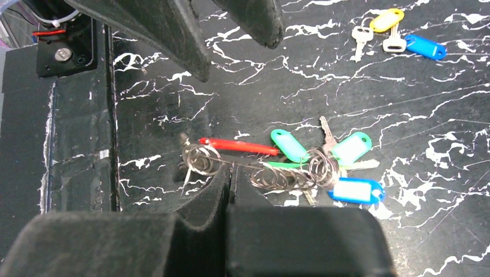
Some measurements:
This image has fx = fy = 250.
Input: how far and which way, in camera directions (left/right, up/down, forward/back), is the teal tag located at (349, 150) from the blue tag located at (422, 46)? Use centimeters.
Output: 10.3 left, 12.0 down, 4.1 back
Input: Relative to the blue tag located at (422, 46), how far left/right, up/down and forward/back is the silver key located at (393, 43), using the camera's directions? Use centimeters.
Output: 3.3 left, 0.4 up, 0.2 forward
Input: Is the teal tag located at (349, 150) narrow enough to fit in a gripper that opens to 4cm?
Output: Yep
